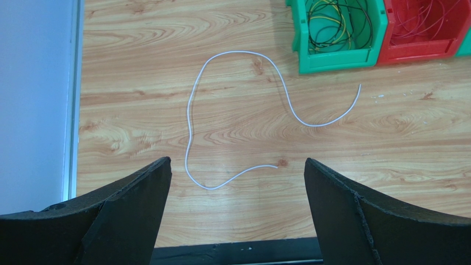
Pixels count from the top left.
- the red plastic bin seen at (432, 36) left-right offset from the fingertips: Right 12.6 inches.
- the red plastic bin seen at (432, 36) depth along approach from the gripper tips: 11.8 inches.
